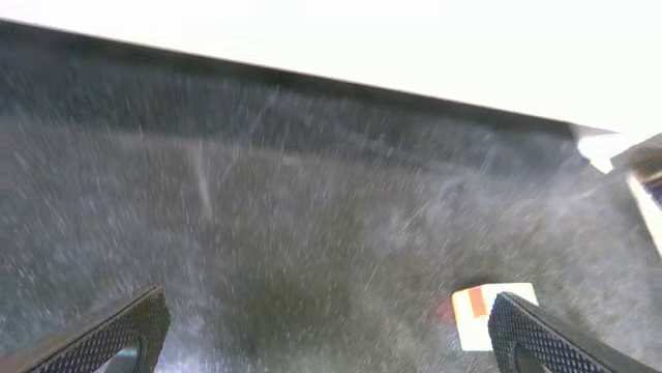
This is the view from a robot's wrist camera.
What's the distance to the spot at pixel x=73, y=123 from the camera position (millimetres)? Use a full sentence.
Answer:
The distance between the lens and the spot at pixel x=73, y=123 is 329 mm.
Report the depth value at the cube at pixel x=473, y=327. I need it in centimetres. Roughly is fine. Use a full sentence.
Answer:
The distance between the lens and the cube at pixel x=473, y=327 is 31 cm.
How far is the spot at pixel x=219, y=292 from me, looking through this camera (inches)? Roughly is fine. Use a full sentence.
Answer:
The camera sees the spot at pixel x=219, y=292 at a depth of 11 in.
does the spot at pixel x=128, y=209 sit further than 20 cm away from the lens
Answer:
yes
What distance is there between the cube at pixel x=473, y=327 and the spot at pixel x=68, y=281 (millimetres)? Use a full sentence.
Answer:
As the crow flies, the cube at pixel x=473, y=327 to the spot at pixel x=68, y=281 is 346 mm.
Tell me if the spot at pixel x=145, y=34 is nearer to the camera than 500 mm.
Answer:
yes
